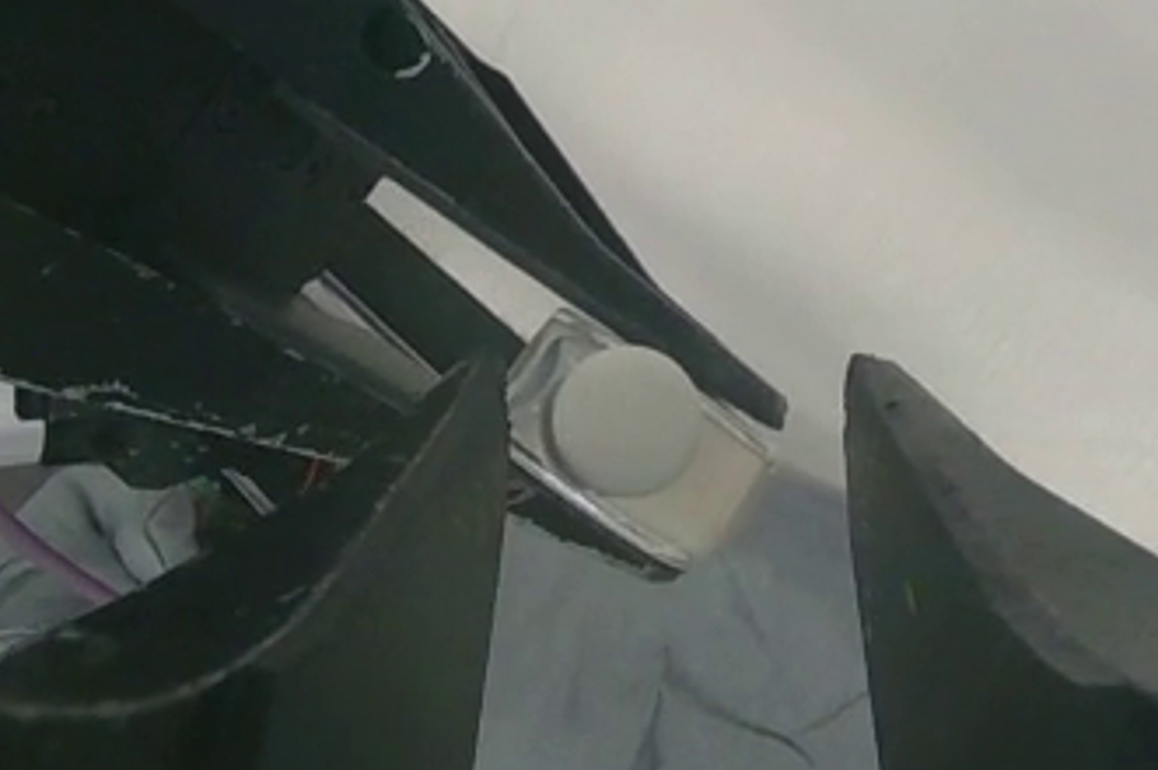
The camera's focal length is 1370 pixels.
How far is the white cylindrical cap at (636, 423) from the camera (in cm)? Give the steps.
Physical span ≈ 2.1 cm
Opposite edges: (551, 423), (701, 423)
Apparent span = 701 − 551 = 150 px
Depth = focal length × physical span ÷ apparent span = 1370 × 2.1 ÷ 150 = 19.2 cm
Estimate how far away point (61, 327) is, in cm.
15.7
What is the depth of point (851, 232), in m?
0.513
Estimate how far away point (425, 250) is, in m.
0.580
